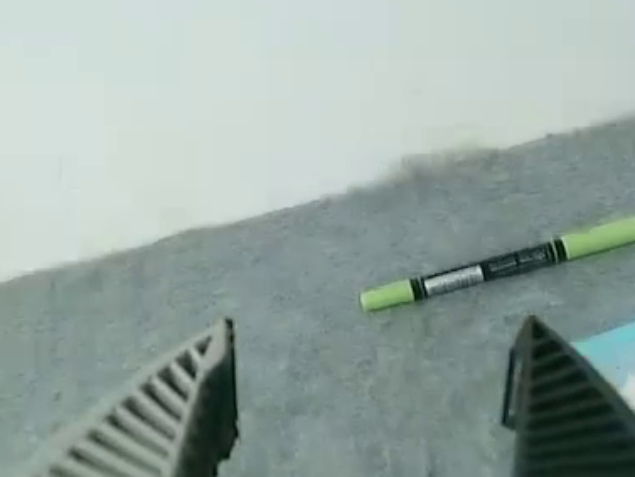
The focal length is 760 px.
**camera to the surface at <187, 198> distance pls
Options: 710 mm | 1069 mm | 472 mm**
472 mm

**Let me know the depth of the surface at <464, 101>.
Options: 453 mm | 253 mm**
453 mm

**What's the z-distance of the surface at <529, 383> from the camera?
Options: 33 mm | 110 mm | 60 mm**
110 mm

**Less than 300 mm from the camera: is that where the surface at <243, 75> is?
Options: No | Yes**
No

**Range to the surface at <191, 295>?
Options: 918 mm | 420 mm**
420 mm

